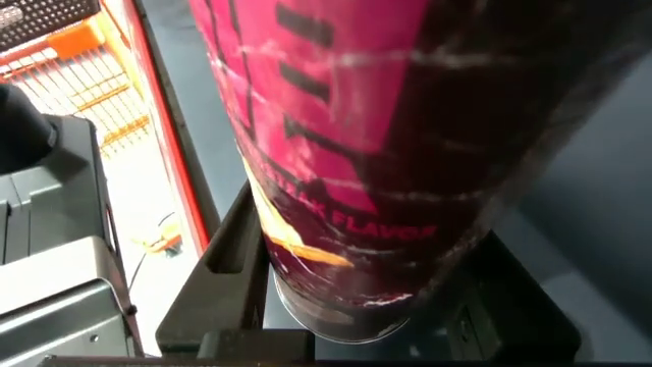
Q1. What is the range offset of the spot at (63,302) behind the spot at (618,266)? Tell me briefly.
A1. By about 14.7 centimeters.

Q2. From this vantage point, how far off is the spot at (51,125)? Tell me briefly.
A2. 41.0 centimeters from the camera.

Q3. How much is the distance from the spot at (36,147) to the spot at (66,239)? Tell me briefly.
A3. Roughly 12.7 centimeters.

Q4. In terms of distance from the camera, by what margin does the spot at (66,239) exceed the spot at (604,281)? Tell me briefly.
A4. Estimated 18.9 centimeters.

